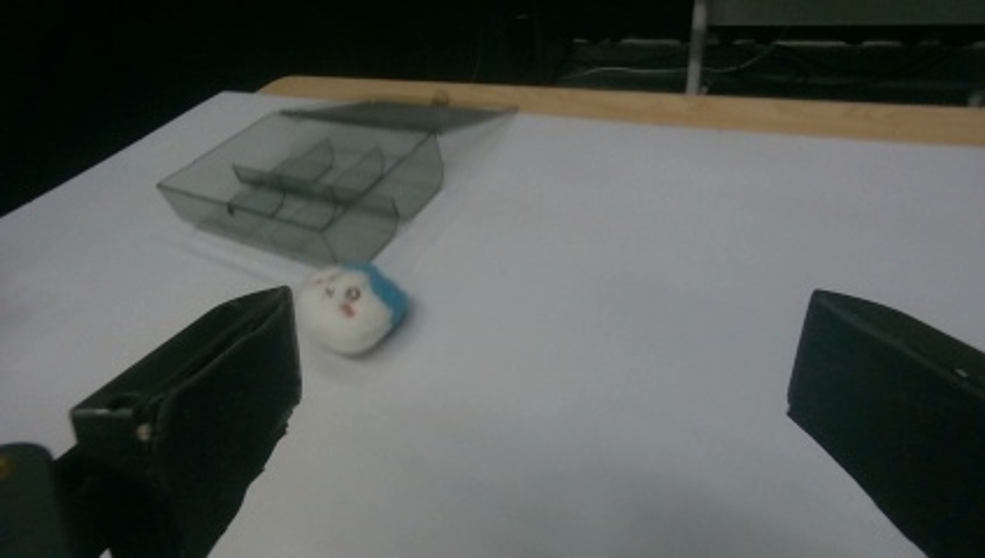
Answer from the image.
To grasp the small white plush toy at [349, 298], the gripper must open about 5.0 cm.
The camera is separated from the small white plush toy at [349, 298] by 27.0 cm.
